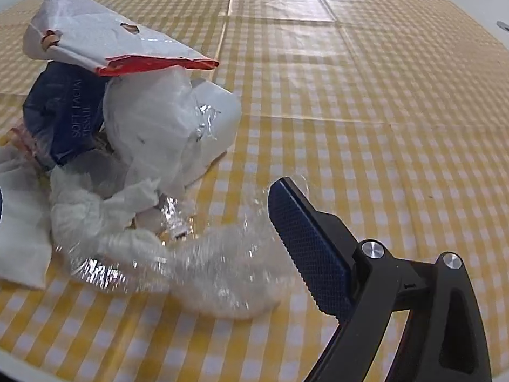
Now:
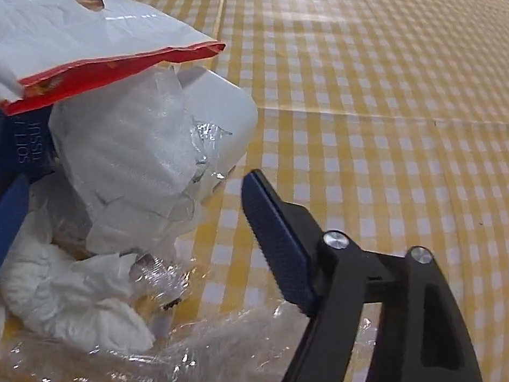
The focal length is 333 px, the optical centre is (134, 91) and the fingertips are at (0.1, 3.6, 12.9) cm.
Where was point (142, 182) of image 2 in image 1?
[166, 130]
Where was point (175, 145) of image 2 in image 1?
[186, 110]
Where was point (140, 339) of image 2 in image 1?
[161, 251]
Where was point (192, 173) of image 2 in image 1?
[196, 130]
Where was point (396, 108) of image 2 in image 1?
[357, 116]
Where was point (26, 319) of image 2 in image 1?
[74, 244]
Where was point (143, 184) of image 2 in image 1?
[166, 130]
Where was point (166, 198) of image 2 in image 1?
[180, 139]
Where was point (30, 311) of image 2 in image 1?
[79, 234]
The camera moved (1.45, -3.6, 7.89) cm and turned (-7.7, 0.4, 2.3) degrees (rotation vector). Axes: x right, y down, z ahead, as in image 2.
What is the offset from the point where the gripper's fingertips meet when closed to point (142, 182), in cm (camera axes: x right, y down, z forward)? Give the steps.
In image 1: (166, 130)
Lens distortion: small
Corrected for the turn = (166, 130) rotated by (7.7, -0.4, -2.3) degrees = (164, 84)
Shift in y = 84 − 182 = -98 px
Pixels from centre = 84 − 91 = -7 px
Depth = (focal length × move down − pixels from centre × move ahead) ÷ shift = (333 × (-3.6) − (-7) × 7.89) ÷ (-98) = (-1198.8 − (-55.23)) ÷ (-98) = -1143.57 ÷ (-98) = 11.7 cm
Right of the camera = (x − centre x) × depth ÷ focal length = (142 − 134) × 11.7 ÷ 333 = 0.3 cm
Down from the camera = (y − centre y) × depth ÷ focal length = (182 − 91) × 11.7 ÷ 333 = 3.2 cm
Offset = (right, down, depth) − fingertips = (0.3, 3.2, 11.7) − (0.1, 3.6, 12.9) = (0.2, -0.4, -1.2) cm
Is that point where the fingertips would close? yes
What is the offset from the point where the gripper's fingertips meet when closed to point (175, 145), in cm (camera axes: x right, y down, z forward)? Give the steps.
In image 1: (186, 110)
Lens distortion: small
Corrected for the turn = (186, 110) rotated by (7.7, -0.4, -2.3) degrees = (184, 63)
Shift in y = 63 − 145 = -82 px
Pixels from centre = 63 − 91 = -28 px
Depth = (focal length × move down − pixels from centre × move ahead) ÷ shift = (333 × (-3.6) − (-28) × 7.89) ÷ (-82) = (-1198.8 − (-220.92)) ÷ (-82) = -977.88 ÷ (-82) = 11.9 cm
Right of the camera = (x − centre x) × depth ÷ focal length = (175 − 134) × 11.9 ÷ 333 = 1.5 cm
Down from the camera = (y − centre y) × depth ÷ focal length = (145 − 91) × 11.9 ÷ 333 = 1.9 cm
Offset = (right, down, depth) − fingertips = (1.5, 1.9, 11.9) − (0.1, 3.6, 12.9) = (1.4, -1.7, -1.0) cm
Is that point where the fingertips would close? no
